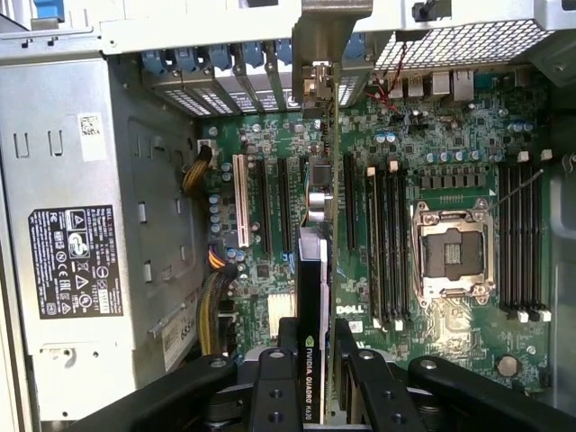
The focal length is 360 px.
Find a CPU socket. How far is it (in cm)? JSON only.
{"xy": [453, 240], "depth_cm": 33.3}
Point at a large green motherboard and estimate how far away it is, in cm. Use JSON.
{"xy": [448, 144], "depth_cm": 32.6}
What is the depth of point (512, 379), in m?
0.344
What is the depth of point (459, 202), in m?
0.331
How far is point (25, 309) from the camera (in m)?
0.206
